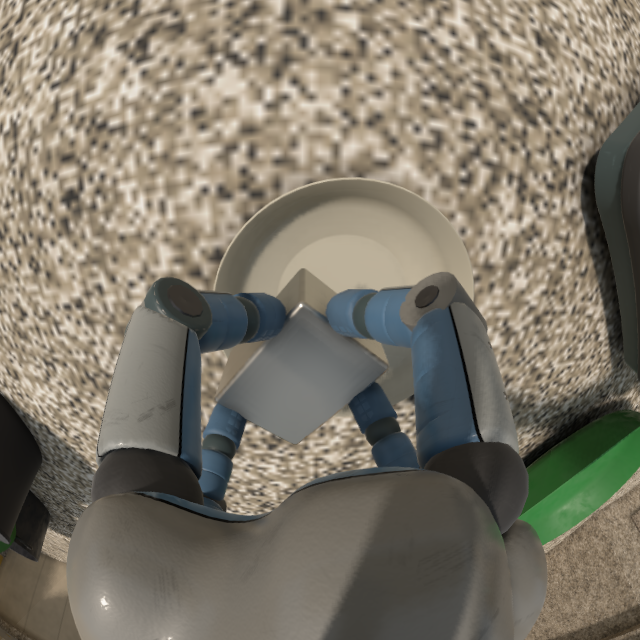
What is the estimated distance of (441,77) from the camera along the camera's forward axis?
211 millimetres

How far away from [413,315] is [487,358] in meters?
0.028

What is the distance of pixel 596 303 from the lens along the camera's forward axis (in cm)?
34.3

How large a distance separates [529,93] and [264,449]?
0.562 m

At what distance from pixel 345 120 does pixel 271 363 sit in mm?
216

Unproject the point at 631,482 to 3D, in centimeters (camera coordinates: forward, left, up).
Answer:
(100.7, -188.9, -98.5)

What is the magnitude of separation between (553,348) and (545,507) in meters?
0.699

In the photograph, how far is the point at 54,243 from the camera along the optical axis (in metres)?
0.254

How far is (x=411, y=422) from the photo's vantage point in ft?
1.360

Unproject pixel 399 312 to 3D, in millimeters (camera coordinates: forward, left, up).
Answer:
(95, -25, 2)

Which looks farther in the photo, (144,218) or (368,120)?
(144,218)

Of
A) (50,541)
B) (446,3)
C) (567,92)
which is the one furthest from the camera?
(50,541)

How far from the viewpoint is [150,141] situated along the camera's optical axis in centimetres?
22.3

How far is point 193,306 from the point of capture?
8.5 cm

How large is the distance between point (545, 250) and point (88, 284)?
0.536 meters

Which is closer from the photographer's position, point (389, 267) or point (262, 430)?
point (389, 267)

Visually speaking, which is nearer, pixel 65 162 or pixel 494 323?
pixel 65 162

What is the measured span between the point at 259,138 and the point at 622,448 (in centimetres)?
109.3

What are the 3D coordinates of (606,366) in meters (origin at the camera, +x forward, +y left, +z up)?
(0.416, -0.554, -0.090)

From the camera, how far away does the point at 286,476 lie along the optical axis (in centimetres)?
45.9

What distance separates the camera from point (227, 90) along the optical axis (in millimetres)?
210

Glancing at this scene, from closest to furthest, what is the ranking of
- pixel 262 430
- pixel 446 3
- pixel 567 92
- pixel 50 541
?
1. pixel 446 3
2. pixel 567 92
3. pixel 262 430
4. pixel 50 541

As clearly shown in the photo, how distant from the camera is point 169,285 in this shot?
0.083 metres
